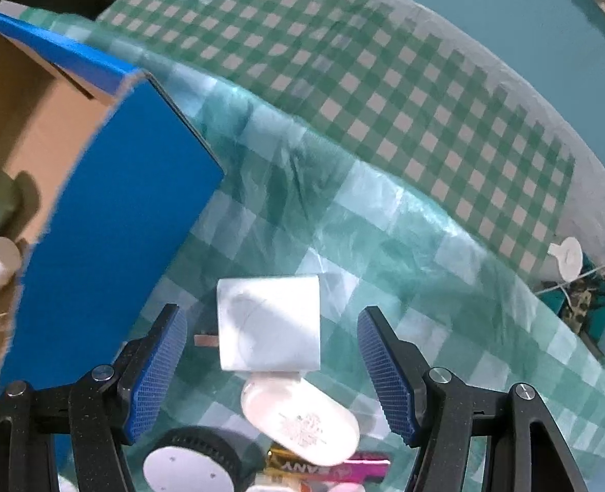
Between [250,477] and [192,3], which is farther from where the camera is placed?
[192,3]

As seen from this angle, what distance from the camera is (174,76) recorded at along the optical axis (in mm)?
177

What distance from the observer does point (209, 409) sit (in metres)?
0.172

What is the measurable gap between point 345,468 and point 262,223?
6.33 inches

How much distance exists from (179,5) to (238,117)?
643 millimetres

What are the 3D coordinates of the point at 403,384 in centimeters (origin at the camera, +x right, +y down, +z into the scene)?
(2.7, 3.7, 7.6)

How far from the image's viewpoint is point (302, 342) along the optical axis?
0.486 feet

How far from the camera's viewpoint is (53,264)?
6.9cm

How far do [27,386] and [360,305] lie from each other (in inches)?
6.36

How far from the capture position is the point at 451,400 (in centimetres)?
6.7

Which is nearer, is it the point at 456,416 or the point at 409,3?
the point at 456,416

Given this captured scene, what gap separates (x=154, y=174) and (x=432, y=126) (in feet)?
1.844

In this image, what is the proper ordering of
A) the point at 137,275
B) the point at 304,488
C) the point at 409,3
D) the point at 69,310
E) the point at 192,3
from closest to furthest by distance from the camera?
the point at 69,310, the point at 137,275, the point at 304,488, the point at 409,3, the point at 192,3

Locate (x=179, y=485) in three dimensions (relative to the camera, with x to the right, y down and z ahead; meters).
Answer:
(-0.069, 0.146, 0.141)

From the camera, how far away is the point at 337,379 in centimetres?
17.5

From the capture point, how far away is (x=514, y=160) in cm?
52.9

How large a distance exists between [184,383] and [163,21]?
0.732m

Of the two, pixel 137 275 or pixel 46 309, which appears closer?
pixel 46 309

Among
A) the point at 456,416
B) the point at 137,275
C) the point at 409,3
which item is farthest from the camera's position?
the point at 409,3

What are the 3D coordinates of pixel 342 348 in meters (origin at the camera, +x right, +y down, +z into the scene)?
(0.023, 0.059, 0.176)

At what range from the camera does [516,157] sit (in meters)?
0.529

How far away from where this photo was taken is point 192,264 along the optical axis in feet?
0.571

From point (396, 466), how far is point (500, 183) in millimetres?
553
